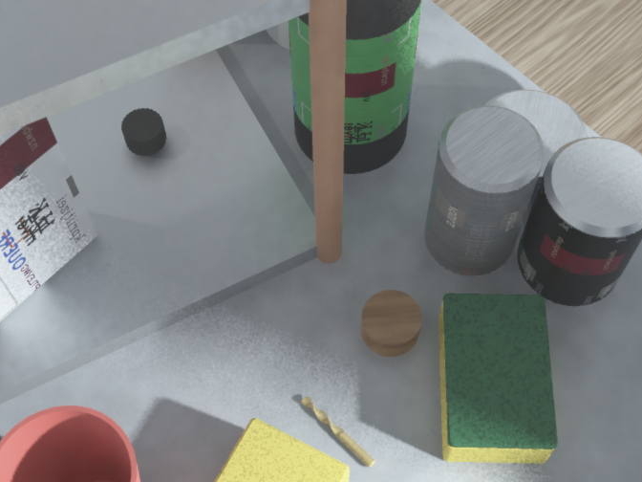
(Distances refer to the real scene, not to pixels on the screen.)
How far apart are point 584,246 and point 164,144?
31.9cm

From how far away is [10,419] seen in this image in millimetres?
657

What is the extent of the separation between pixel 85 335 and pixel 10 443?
0.13m

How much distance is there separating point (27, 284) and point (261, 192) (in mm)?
176

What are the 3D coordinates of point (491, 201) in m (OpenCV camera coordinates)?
(0.106, -0.025, 0.607)

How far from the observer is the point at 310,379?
66.8 centimetres

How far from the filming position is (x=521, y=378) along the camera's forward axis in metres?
0.62

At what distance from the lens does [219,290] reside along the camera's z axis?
681 millimetres

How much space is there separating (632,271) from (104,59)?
0.43 metres

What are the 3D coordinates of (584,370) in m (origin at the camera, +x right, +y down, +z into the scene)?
(0.180, 0.089, 0.668)

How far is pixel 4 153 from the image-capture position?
1.859 ft

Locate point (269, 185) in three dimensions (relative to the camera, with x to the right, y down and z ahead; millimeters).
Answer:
(-38, -41, 722)

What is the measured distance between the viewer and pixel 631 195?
606 mm

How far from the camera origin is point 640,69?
164.2cm

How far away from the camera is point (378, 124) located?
696 mm

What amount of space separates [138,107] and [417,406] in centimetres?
31.3

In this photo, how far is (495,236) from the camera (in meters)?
0.65
